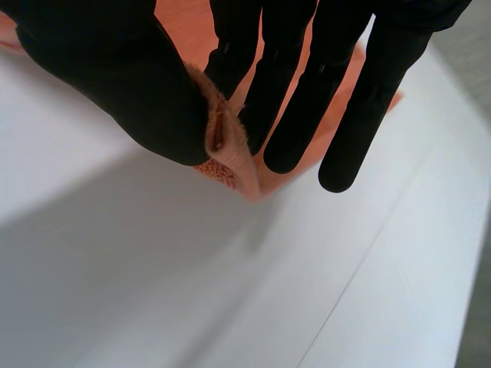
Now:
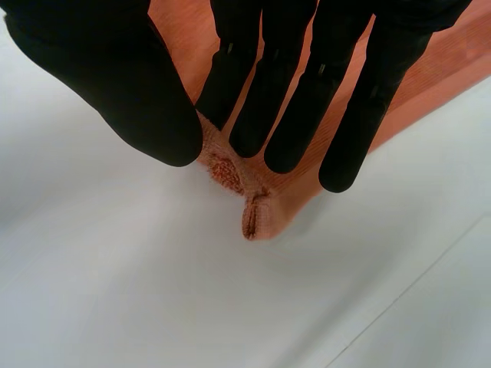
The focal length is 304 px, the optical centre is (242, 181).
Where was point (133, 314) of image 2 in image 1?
out of view
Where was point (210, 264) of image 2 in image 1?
out of view
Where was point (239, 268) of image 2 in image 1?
out of view
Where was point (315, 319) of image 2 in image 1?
out of view
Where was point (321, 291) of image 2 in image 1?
out of view
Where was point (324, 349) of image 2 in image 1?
out of view
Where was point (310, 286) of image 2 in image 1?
out of view
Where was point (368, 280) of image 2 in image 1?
out of view
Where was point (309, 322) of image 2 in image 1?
out of view
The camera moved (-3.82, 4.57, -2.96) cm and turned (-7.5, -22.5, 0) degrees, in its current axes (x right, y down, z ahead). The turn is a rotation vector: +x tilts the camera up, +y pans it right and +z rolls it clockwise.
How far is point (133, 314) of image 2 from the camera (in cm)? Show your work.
Match in image 1: out of view, so can't triangulate
Estimated depth ≈ 18.2 cm
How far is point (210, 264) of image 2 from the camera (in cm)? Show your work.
Match in image 1: out of view, so can't triangulate
Estimated depth ≈ 18.6 cm
